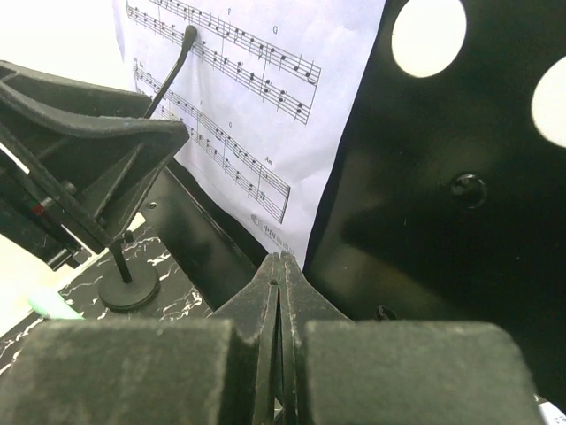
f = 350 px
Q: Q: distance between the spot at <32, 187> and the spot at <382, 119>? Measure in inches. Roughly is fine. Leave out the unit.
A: 5
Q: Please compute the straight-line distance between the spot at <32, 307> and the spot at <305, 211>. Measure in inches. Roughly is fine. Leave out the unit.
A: 28
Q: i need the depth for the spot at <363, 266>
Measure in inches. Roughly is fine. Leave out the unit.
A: 6
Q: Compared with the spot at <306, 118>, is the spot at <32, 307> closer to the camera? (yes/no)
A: No
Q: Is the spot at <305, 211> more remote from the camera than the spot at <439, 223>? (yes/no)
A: Yes
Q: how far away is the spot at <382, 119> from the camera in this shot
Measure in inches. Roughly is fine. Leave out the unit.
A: 4
